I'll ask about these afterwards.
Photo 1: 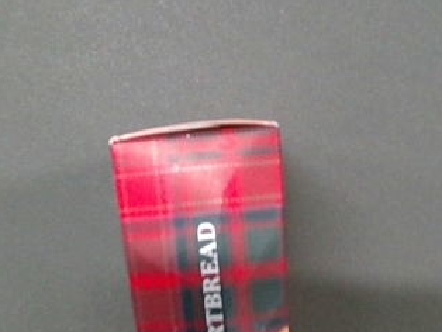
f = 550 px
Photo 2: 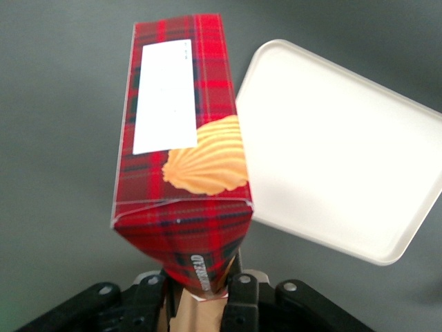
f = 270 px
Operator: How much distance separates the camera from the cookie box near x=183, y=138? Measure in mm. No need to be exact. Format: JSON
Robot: {"answer_mm": 78}
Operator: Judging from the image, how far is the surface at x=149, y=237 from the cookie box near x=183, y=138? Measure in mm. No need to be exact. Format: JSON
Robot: {"answer_mm": 29}
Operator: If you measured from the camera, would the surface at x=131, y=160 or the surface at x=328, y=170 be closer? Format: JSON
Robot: {"answer": "surface at x=131, y=160"}
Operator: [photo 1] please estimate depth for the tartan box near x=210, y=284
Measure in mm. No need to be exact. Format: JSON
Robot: {"answer_mm": 130}
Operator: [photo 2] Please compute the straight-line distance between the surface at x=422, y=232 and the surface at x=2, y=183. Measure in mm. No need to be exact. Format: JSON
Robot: {"answer_mm": 711}
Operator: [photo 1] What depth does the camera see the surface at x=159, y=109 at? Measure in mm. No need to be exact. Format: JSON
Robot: {"answer_mm": 228}
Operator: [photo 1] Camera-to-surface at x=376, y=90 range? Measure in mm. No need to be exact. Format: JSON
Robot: {"answer_mm": 226}
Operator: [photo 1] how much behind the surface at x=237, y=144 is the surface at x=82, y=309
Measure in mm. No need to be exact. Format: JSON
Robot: {"answer_mm": 102}
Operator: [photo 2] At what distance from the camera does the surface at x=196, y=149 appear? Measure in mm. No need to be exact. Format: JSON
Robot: {"answer_mm": 76}
